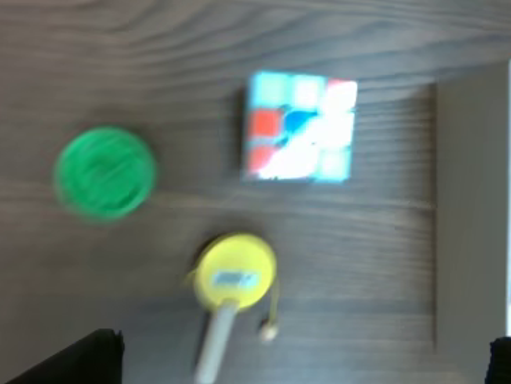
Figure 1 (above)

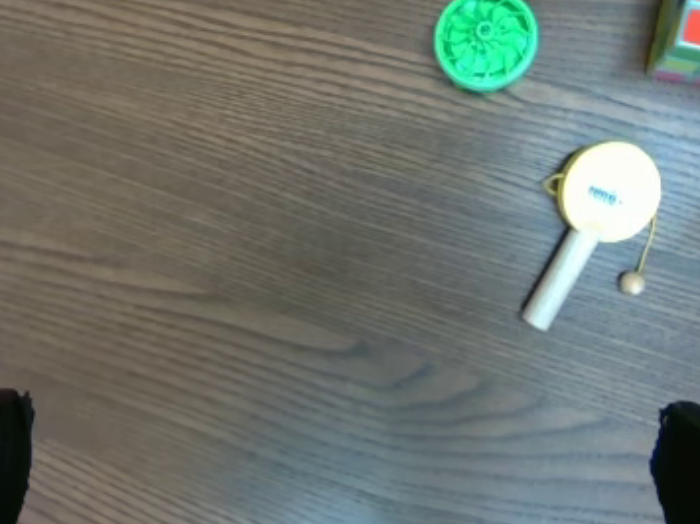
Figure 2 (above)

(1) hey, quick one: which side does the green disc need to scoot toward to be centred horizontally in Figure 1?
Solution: right
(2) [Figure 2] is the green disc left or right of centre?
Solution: right
